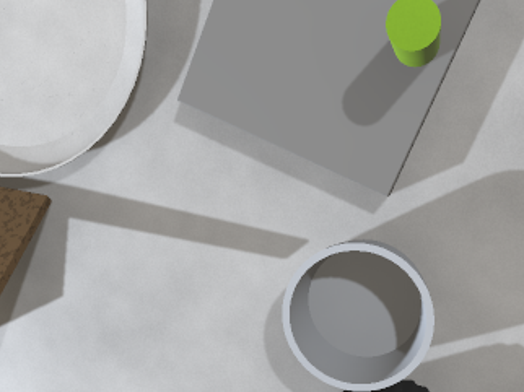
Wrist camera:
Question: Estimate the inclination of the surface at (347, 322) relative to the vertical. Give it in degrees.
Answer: approx. 90 deg

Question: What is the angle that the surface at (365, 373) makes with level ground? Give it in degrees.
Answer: approx. 85 deg

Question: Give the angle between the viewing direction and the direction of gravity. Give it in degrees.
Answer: approx. 17 deg

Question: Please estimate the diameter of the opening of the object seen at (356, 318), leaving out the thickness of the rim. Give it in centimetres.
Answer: approx. 5.2 centimetres

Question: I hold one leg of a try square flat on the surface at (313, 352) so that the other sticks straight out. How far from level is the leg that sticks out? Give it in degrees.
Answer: approx. 6 deg

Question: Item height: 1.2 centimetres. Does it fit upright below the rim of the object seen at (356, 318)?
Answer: yes

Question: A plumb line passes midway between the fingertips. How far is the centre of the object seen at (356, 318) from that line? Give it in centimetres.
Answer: approx. 1.2 centimetres

